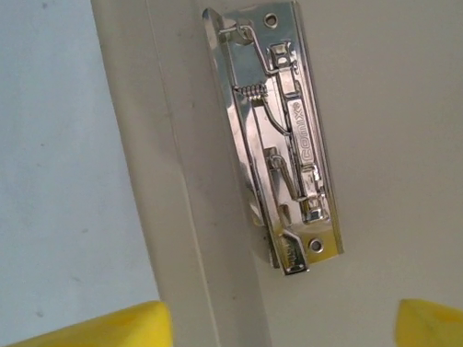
The gripper is lined up with the metal clip @ (281,139) once it moves 0.0 cm to the left and 2.7 cm up.
The horizontal and vertical correction to target the folder @ (423,147) is 5.8 cm to the right and 2.1 cm up.
Along where the gripper points, the separation between its tips and the metal clip @ (281,139) is 6.3 cm.
